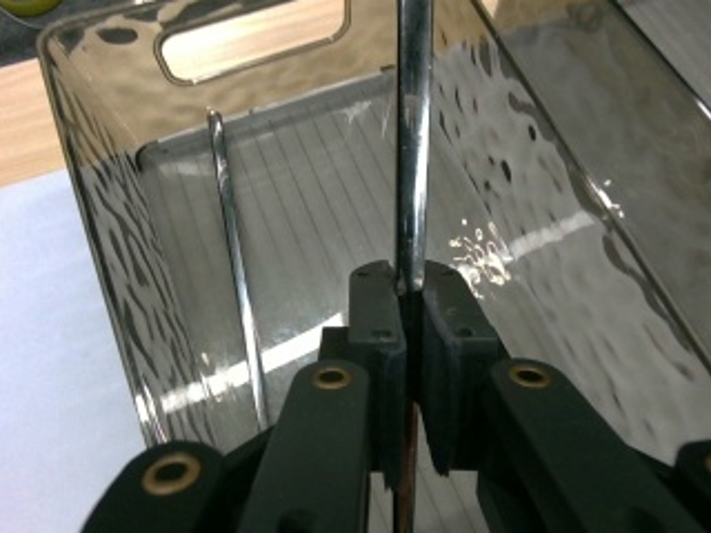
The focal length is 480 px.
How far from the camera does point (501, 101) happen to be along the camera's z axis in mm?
188

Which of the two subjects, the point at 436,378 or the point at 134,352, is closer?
the point at 436,378

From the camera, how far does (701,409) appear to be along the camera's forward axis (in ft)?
0.661

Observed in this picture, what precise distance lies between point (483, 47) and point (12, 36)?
1.366 metres

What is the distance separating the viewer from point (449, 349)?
76mm

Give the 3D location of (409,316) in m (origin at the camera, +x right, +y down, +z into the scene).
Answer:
(0.011, 0.010, 0.095)

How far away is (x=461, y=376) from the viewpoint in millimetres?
75

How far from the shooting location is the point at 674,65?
271mm

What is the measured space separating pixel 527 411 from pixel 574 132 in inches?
8.13

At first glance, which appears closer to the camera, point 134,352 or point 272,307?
point 134,352

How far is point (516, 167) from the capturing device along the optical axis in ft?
0.690

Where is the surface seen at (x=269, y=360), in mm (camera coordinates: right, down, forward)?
(-36, 40, 205)

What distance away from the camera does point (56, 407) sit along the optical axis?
0.640 ft

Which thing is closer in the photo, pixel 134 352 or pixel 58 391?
pixel 134 352

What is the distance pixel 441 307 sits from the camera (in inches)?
3.40

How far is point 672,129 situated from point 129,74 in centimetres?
21.8

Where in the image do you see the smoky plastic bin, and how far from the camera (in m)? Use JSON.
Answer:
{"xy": [603, 267], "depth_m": 0.220}

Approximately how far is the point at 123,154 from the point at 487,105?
165 mm
